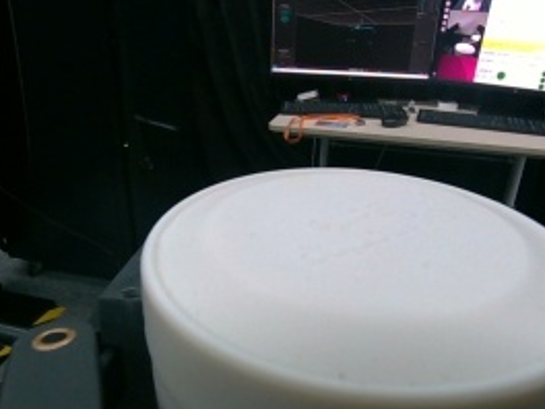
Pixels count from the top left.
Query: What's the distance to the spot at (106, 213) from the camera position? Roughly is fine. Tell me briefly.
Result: Looks like 1.7 m.
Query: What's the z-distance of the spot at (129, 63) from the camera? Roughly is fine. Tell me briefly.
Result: Estimated at 1.5 m.
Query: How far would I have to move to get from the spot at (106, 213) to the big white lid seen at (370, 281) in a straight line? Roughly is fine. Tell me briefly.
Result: 1.7 m
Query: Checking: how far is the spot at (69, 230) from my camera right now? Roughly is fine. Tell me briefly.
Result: 1.7 m.
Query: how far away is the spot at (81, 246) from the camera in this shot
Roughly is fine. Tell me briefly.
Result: Roughly 1.8 m from the viewpoint.
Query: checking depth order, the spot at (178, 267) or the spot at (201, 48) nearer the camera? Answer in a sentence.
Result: The closer one is the spot at (178, 267).
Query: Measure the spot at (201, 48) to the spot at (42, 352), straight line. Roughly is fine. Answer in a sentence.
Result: My estimate is 2.1 m.
